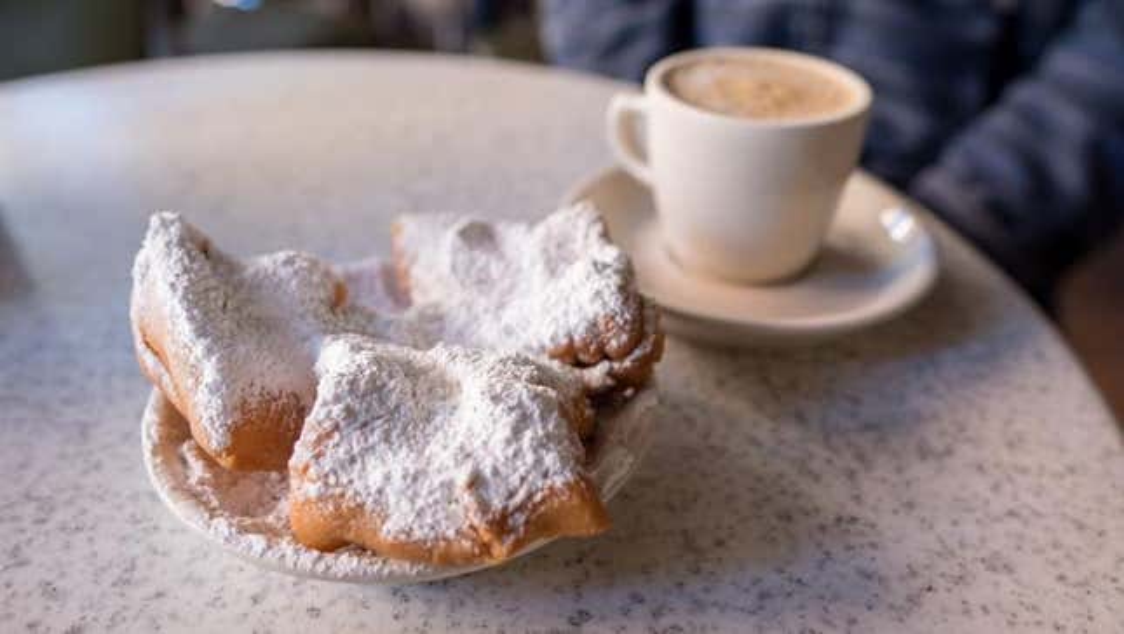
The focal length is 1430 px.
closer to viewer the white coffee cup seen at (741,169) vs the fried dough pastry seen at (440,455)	The fried dough pastry
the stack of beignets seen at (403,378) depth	0.427 m
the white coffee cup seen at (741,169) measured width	0.098 m
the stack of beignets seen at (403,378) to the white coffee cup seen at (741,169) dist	0.219 m
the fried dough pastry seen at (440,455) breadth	0.082 m
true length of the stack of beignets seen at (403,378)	0.155 m
